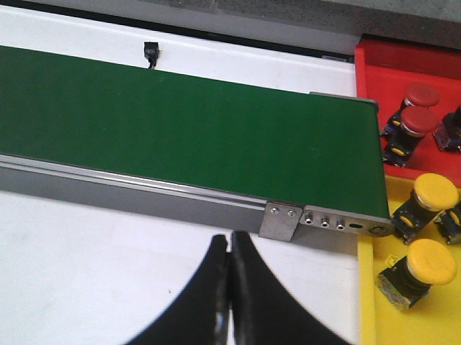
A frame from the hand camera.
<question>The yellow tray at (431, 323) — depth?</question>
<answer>32.6 centimetres</answer>
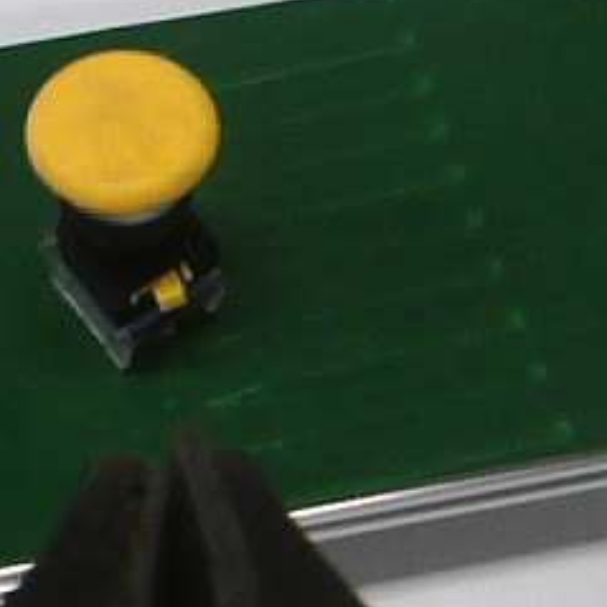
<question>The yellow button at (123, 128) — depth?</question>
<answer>24.5 centimetres</answer>
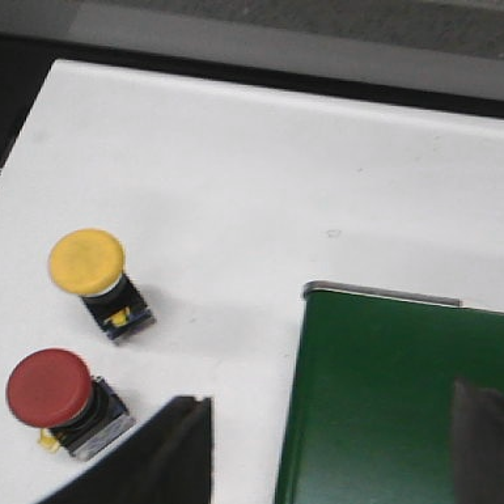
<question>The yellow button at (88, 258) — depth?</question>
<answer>32.8 centimetres</answer>
